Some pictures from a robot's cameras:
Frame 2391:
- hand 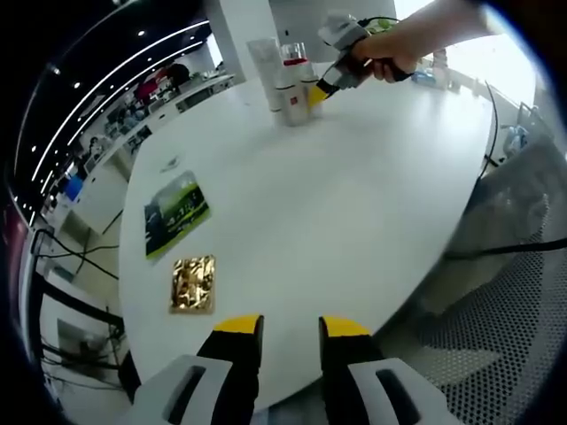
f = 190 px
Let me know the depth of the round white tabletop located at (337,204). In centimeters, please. approx. 19.5 cm
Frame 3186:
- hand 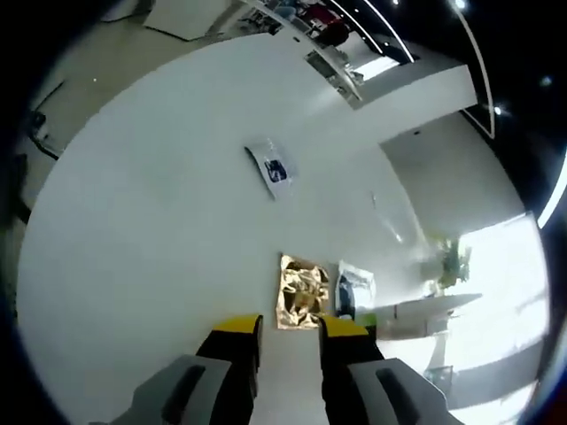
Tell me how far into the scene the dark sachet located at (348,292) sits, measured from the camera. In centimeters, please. approx. 20.9 cm
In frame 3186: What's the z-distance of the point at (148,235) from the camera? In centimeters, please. approx. 8.7 cm
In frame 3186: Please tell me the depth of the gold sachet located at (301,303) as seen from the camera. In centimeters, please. approx. 15.6 cm
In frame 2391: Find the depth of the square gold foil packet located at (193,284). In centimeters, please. approx. 17.2 cm
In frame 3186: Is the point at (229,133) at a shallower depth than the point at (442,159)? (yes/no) yes
